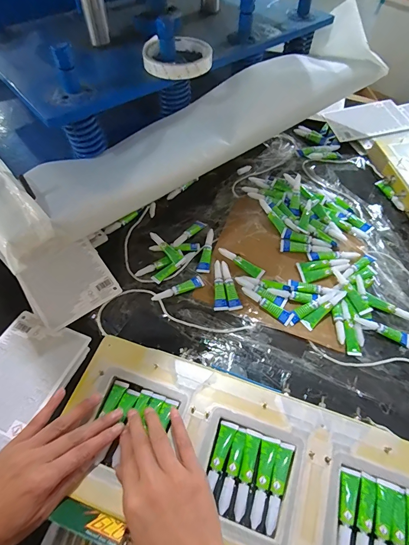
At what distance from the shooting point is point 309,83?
0.510m

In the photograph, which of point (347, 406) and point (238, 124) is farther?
point (238, 124)

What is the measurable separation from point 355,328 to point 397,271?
0.470ft

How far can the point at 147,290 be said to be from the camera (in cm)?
49.3

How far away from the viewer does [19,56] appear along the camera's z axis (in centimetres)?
44.1

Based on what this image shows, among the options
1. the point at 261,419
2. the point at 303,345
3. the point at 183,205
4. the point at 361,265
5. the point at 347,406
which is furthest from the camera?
the point at 183,205

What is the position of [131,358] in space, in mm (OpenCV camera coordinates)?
(-90, 106, 400)

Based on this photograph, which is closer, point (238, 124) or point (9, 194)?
point (9, 194)

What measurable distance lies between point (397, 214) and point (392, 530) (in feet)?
1.592

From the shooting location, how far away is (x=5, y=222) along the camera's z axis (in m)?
0.362

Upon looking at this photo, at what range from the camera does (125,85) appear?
0.405 metres

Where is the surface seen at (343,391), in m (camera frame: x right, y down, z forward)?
(0.180, 0.154, 0.419)

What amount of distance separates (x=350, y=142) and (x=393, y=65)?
1842 mm

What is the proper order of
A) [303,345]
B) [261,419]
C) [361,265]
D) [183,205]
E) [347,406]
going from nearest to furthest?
1. [261,419]
2. [347,406]
3. [303,345]
4. [361,265]
5. [183,205]

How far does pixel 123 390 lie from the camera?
1.266 feet

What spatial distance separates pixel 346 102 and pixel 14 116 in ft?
2.358

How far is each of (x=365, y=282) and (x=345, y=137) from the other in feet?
1.214

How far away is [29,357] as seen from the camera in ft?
1.419

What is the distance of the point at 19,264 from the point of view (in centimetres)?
36.4

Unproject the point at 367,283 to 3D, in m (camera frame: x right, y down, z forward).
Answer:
(0.249, 0.016, 0.495)

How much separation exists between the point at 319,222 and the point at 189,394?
36.4cm

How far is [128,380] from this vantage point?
1.278 ft
